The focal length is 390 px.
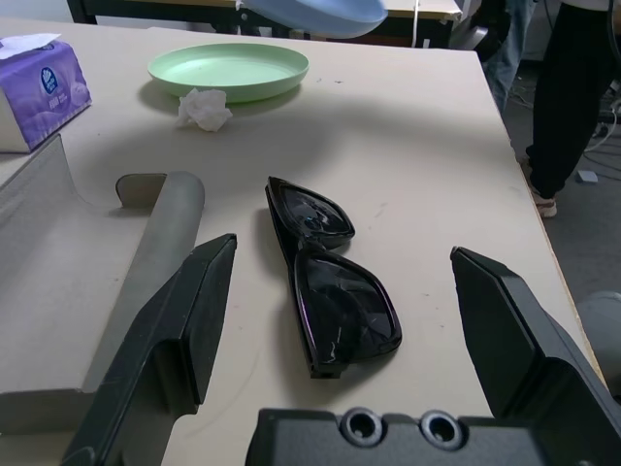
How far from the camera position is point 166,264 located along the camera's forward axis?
7.56 inches

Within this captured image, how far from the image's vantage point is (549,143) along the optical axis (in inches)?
49.94

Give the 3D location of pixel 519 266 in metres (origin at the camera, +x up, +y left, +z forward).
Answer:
(-0.019, -0.127, 0.232)

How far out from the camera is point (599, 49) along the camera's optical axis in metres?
1.04

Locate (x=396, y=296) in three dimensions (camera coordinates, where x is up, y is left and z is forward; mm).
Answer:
(-34, -47, 211)

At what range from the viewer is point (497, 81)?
5.979 ft

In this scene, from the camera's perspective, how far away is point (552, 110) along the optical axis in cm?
120.5

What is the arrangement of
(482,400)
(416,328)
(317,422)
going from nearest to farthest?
(317,422)
(482,400)
(416,328)

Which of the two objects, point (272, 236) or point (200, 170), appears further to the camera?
point (200, 170)

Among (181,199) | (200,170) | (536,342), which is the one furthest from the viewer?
(200,170)

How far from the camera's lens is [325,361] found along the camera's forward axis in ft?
0.51

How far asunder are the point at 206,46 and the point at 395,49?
0.977 ft

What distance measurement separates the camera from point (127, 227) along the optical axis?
0.25 m

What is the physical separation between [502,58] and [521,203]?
1.85m

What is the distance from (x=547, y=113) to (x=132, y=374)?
1465 millimetres

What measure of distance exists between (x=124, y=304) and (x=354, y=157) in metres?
0.23

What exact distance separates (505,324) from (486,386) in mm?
19

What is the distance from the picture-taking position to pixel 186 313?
84mm

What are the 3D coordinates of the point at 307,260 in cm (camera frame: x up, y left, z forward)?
(-1.3, 0.2, 20.1)

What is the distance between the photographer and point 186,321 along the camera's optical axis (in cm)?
8.3

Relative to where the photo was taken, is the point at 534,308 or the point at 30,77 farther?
the point at 30,77

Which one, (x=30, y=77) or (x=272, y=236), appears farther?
(x=30, y=77)

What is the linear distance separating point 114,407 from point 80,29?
809mm
